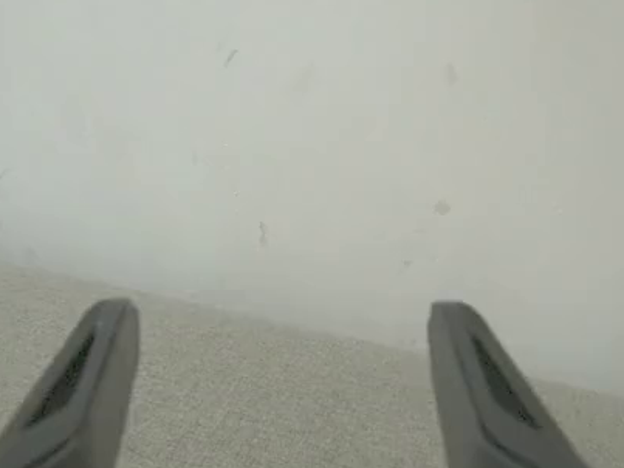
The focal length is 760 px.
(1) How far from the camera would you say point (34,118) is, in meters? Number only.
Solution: 0.575
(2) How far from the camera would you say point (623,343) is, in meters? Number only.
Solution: 0.518
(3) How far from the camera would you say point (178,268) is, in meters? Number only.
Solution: 0.597
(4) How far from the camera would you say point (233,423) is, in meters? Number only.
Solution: 0.348
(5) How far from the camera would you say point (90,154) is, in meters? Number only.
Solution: 0.572
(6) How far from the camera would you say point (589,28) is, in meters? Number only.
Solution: 0.436
